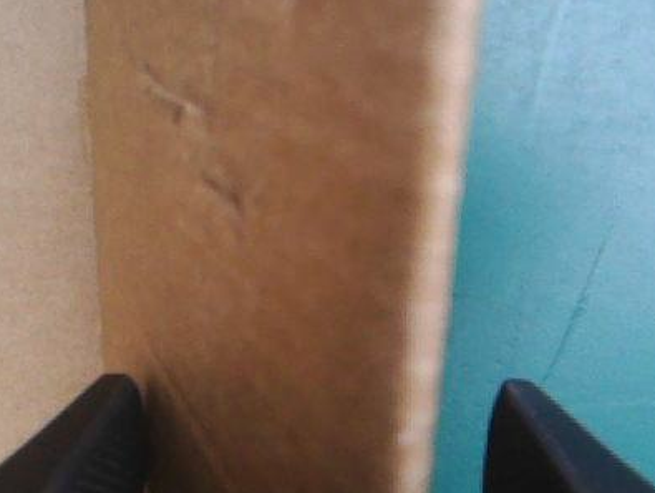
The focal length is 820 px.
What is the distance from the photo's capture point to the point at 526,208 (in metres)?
0.164

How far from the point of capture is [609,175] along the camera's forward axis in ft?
0.529

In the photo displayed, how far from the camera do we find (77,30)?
0.154 meters

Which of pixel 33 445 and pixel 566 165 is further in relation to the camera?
pixel 566 165

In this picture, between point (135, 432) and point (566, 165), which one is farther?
point (566, 165)

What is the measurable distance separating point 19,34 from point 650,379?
144 mm

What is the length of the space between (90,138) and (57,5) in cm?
2.5

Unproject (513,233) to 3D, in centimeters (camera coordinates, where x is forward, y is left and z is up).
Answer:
(16.5, -3.7, 0.3)

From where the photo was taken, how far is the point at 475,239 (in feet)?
0.545

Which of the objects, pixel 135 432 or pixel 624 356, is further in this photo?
pixel 624 356

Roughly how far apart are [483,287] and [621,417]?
0.041 meters

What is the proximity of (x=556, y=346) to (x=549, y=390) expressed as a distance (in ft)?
0.034

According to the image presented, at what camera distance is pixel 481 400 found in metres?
0.177

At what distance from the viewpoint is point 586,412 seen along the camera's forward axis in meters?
0.177

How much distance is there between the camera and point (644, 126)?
0.518ft

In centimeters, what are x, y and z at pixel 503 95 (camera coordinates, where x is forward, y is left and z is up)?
(15.7, -3.4, 2.9)

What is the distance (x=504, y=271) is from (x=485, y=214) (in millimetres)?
13

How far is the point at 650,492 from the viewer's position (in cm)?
9.1

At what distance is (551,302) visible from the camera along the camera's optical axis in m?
0.170

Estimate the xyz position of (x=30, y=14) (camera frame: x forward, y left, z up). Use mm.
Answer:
(153, 56, 44)

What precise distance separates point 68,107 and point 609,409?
0.417 feet
